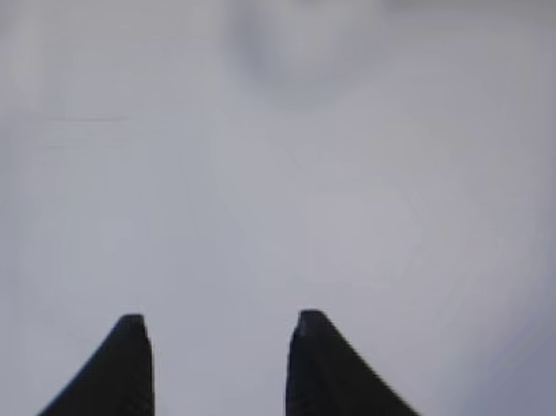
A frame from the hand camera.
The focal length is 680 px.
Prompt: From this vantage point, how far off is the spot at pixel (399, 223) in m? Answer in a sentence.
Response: The depth of the spot at pixel (399, 223) is 0.270 m.

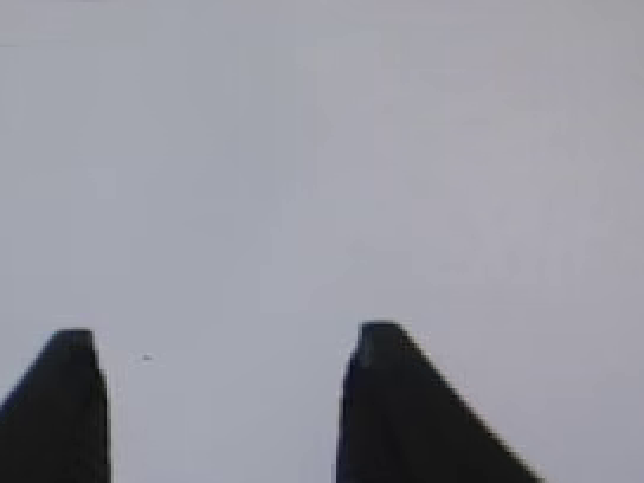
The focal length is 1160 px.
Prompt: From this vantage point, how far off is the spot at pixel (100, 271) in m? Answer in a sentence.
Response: The depth of the spot at pixel (100, 271) is 0.312 m.

